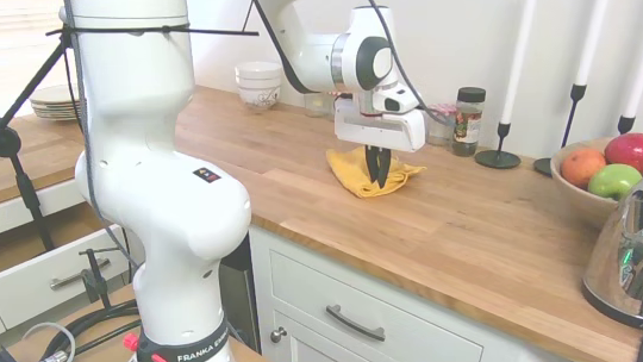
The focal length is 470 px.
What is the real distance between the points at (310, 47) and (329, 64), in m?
0.051
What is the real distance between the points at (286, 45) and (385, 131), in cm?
25.3
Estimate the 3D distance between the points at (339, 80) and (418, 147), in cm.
20.4
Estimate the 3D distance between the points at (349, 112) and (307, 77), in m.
0.160
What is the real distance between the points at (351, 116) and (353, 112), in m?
0.011
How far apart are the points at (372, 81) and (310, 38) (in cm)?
13.2
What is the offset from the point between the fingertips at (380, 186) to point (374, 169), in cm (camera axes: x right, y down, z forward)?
-1.6, -3.1, -2.6
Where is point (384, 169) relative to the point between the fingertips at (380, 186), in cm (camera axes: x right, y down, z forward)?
0.2, -3.0, -3.4
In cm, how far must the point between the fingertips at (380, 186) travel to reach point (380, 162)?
6.3
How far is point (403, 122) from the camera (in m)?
0.858
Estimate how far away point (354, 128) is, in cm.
94.6
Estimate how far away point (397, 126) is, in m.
0.879
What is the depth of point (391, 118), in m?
0.866
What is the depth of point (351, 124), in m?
0.946
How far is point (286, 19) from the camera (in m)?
0.724
